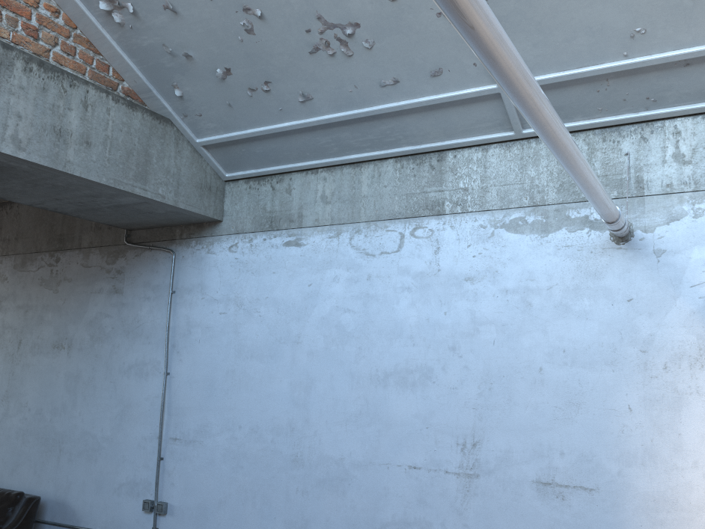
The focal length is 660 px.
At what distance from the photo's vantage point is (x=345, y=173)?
5.09m

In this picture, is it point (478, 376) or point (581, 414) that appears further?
point (478, 376)

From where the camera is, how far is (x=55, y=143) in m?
4.23

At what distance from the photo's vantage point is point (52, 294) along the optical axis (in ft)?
21.5

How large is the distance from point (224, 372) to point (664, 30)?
391cm

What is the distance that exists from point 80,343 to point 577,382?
177 inches

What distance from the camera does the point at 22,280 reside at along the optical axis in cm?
682

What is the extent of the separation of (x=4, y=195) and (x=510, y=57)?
436cm

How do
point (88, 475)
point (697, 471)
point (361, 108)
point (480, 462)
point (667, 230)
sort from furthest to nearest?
point (88, 475), point (361, 108), point (480, 462), point (667, 230), point (697, 471)

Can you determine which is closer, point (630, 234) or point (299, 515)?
point (630, 234)

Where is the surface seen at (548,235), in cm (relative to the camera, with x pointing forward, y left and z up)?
(427, -126, 19)

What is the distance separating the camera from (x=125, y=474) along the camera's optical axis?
18.8 ft

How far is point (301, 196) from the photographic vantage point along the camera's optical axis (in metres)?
5.27

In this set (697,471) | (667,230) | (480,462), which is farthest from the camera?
(480,462)

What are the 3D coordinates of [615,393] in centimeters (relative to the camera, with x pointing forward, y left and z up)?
(394, -156, -76)

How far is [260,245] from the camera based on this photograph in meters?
5.39

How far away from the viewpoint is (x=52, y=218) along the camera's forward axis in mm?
6731

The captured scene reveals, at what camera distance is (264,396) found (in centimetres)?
515

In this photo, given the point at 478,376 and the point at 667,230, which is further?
the point at 478,376

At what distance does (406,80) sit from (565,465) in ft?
8.51

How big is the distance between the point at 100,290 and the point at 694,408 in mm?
4991

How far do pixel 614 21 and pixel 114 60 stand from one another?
332cm

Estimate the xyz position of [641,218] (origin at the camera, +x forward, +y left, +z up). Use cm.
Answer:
(401, -175, 28)
